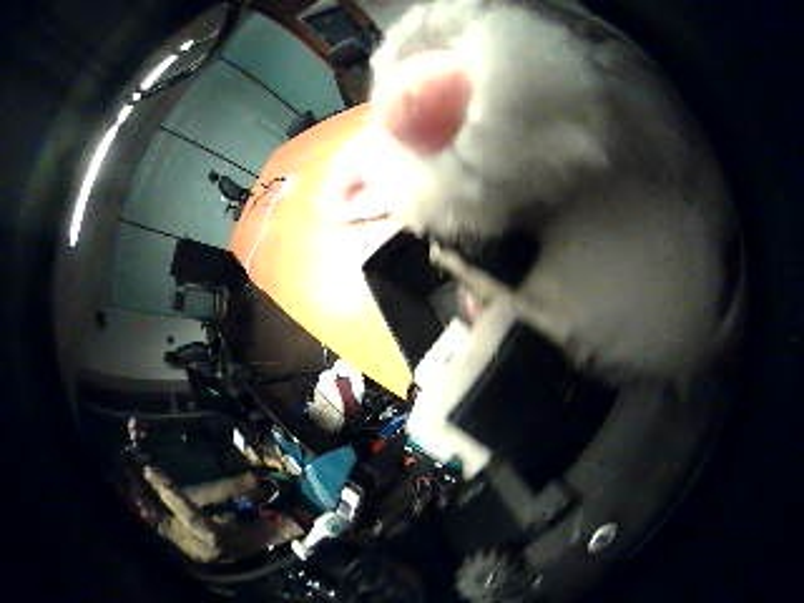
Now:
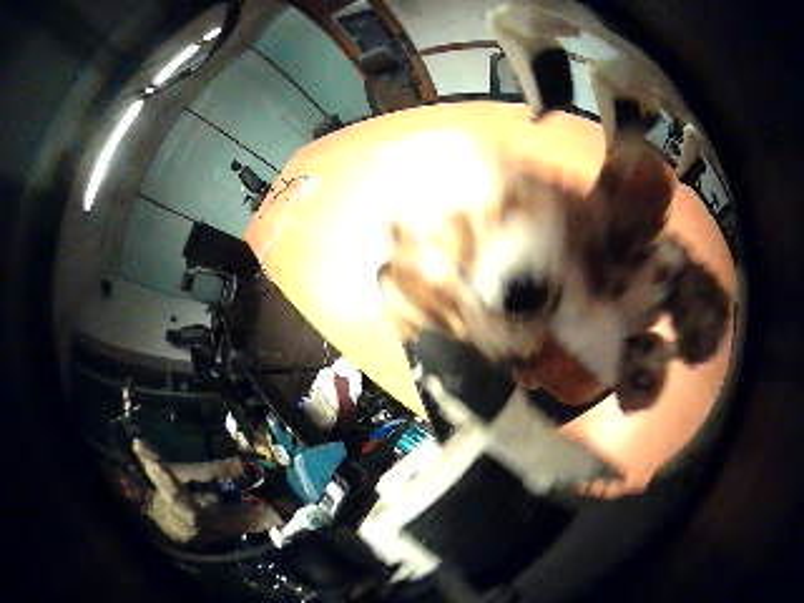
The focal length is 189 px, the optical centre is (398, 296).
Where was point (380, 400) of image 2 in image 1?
[384, 397]
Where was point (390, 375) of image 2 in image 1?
[390, 372]
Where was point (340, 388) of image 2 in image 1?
[343, 388]
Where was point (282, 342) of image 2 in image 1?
[279, 351]
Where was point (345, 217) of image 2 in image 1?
[327, 214]
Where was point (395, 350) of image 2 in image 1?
[391, 347]
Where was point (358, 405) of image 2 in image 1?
[362, 404]
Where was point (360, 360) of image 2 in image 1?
[358, 360]
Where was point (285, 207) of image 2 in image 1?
[266, 211]
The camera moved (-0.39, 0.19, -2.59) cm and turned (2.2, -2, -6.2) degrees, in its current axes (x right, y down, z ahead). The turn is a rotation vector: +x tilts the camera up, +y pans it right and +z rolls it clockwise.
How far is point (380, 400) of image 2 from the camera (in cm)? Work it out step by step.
Same point in image 1: (384, 397)
Lens distortion: too large to triangulate
Depth by eye ≈ 104.8 cm
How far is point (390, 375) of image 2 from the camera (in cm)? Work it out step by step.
Same point in image 1: (390, 372)
Lens distortion: small
Corrected for the turn = (390, 372) rotated by (-2.2, 2, 6.2) degrees = (388, 379)
Disparity in y = 379 - 375 = 4 px, too small to triangulate
Depth by eye ≈ 53.5 cm
